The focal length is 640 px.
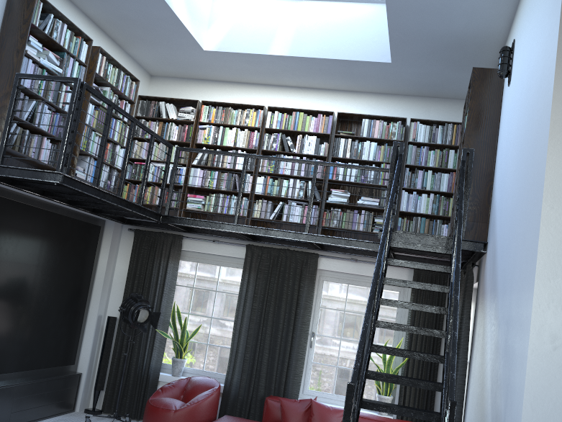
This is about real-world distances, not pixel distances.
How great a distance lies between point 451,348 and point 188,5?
15.9 ft

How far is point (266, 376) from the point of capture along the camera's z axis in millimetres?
7763

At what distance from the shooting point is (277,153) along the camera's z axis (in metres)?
8.12

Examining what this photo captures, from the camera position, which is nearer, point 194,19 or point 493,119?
point 493,119

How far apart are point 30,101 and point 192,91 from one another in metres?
3.01

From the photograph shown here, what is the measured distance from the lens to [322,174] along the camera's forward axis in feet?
25.8

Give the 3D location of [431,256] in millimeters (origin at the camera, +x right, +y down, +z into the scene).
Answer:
(1601, 479, 6781)

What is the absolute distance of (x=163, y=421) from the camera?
702cm

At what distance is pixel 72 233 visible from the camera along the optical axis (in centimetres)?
759

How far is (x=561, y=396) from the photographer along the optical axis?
9.71ft

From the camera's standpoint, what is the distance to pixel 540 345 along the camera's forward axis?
301cm

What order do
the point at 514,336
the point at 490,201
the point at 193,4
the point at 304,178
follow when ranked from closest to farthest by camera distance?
the point at 514,336, the point at 490,201, the point at 193,4, the point at 304,178

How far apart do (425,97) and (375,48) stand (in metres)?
1.21

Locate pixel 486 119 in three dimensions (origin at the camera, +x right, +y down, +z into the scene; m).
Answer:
(1.89, -0.84, 5.83)

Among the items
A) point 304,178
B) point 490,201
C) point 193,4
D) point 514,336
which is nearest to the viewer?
point 514,336

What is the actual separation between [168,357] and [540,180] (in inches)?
241

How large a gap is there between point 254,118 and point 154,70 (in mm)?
1616

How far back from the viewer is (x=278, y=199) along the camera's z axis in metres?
8.06

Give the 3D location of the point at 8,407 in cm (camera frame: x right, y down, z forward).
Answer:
(-283, 205, 666)

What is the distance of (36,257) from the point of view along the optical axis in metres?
6.94

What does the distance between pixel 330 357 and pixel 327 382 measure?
11.7 inches

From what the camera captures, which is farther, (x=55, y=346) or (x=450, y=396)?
(x=55, y=346)

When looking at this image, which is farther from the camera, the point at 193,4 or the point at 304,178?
the point at 304,178
